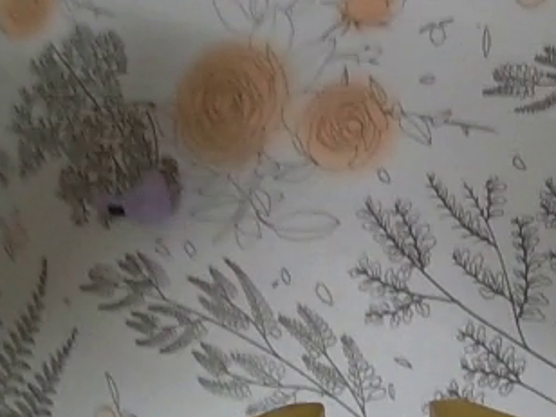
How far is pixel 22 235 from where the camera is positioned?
25.7 cm

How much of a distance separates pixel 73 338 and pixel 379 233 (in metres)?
0.109

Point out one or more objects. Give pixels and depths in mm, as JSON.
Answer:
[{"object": "small lilac earbud", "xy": [141, 197], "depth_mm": 222}]

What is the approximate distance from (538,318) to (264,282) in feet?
0.258

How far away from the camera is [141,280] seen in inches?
9.05

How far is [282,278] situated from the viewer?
206mm

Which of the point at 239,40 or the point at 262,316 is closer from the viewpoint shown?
the point at 262,316

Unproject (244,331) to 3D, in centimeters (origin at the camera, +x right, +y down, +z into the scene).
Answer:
(-0.9, 3.5, 20.9)

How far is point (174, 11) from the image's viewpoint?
0.244m

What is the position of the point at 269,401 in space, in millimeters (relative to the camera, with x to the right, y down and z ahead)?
(-2, 54, 202)

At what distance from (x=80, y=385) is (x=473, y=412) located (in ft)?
0.571

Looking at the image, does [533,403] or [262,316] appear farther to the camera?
[262,316]

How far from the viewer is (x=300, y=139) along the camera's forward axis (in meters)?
0.211

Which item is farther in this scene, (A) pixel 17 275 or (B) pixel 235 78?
(A) pixel 17 275

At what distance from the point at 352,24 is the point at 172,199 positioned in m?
0.079

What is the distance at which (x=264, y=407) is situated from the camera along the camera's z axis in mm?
202

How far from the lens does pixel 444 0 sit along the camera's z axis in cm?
19.7

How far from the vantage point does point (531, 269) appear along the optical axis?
0.568 ft
